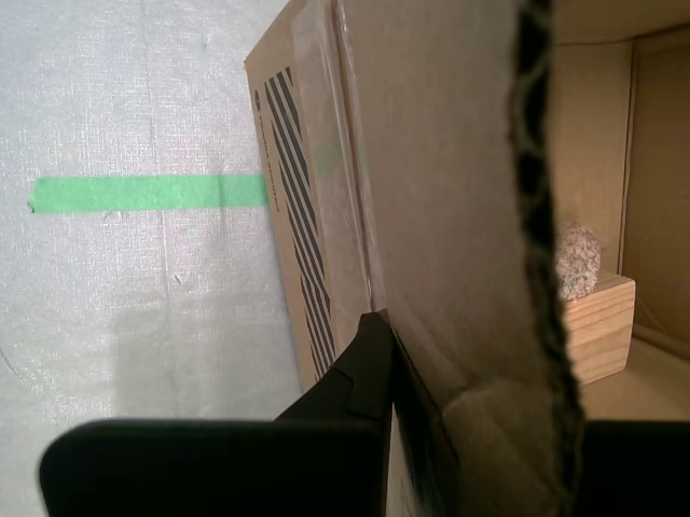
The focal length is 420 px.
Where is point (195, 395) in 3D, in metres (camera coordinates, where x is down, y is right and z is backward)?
(0.071, -0.085, -0.232)

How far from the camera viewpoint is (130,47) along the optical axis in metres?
0.236

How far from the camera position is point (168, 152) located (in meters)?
0.238

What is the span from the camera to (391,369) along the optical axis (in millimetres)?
75

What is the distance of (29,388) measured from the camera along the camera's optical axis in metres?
0.211

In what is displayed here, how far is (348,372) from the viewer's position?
7.1 centimetres

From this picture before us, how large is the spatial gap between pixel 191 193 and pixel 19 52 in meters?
0.110

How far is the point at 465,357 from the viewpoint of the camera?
0.065 metres

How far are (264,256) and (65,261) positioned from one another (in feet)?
0.336

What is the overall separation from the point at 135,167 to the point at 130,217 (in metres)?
0.028

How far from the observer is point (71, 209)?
22.2cm

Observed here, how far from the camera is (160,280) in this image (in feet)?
0.761

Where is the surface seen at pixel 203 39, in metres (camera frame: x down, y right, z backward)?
(-0.133, -0.087, -0.248)

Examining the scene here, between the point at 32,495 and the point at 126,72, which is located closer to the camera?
the point at 32,495

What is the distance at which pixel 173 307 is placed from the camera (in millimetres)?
233

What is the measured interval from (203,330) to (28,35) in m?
0.181

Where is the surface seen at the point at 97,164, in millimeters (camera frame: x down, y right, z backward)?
(-55, -137, -227)

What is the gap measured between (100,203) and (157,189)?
3.0cm

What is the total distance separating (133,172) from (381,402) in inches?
8.74
